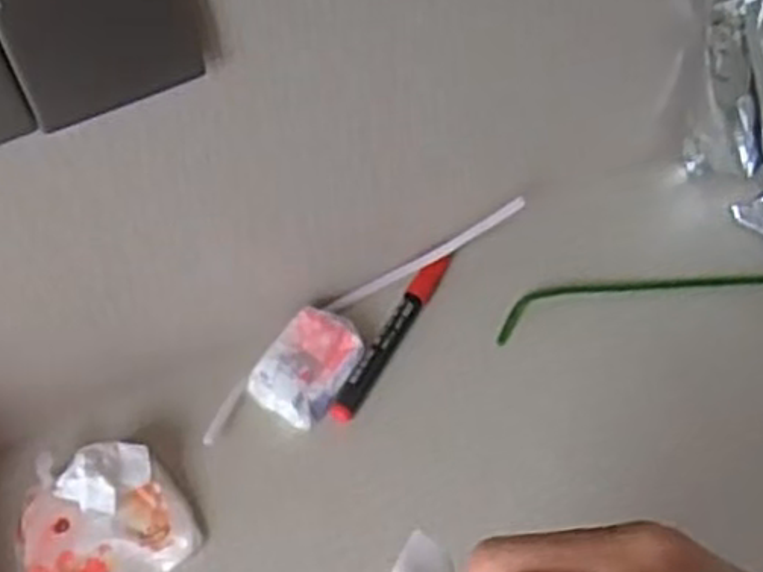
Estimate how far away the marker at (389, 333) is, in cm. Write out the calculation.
Opposite edges: (443, 257), (337, 421)
True span parallel to the image plane ≈ 13.5 cm
Span in pixels = √((443 − 337)² + (421 − 257)²) = 195 px
Focal length ≈ 990 px
Depth = focal length × true span / span in pixels = 990 × 13.5 / 195 = 68.5 cm
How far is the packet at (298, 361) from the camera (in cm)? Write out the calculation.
Opposite edges: (339, 314), (274, 414)
True span parallel to the image plane ≈ 8.0 cm
Span in pixels = √((339 − 274)² + (414 − 314)²) = 119 px
Depth = focal length × true span / span in pixels = 990 × 8.0 / 119 = 66.6 cm
